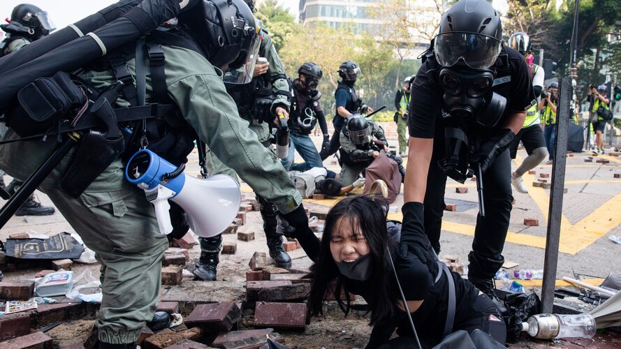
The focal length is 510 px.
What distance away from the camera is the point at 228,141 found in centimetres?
225

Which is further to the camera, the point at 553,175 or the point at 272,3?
the point at 272,3

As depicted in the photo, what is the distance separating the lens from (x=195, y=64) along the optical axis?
2.30m

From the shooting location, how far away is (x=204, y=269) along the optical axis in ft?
12.6

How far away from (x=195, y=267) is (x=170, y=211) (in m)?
1.55

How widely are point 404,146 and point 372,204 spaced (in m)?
11.4

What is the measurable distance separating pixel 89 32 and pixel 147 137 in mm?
527

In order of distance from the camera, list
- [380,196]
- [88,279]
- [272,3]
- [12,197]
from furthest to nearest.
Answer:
1. [272,3]
2. [88,279]
3. [380,196]
4. [12,197]

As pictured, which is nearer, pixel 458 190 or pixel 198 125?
pixel 198 125

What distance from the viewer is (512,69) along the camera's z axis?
2.87 m

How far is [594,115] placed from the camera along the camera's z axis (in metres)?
16.2

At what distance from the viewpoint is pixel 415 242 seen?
2387 mm

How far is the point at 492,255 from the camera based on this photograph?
3084 millimetres

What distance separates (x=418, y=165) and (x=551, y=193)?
775mm

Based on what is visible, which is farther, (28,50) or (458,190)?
(458,190)

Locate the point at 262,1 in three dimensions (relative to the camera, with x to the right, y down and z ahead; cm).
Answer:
(-512, -1872, 5478)

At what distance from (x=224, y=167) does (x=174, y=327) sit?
3.95 feet

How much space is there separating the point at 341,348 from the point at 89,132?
5.61ft

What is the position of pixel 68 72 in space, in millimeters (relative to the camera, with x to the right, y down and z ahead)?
(-991, -416, 2078)

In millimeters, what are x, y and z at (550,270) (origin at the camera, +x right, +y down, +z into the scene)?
(1360, 545, 2885)

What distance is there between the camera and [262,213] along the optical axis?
4277 millimetres

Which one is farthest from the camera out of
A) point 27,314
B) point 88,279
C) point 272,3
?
point 272,3

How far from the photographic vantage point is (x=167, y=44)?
2.32 metres
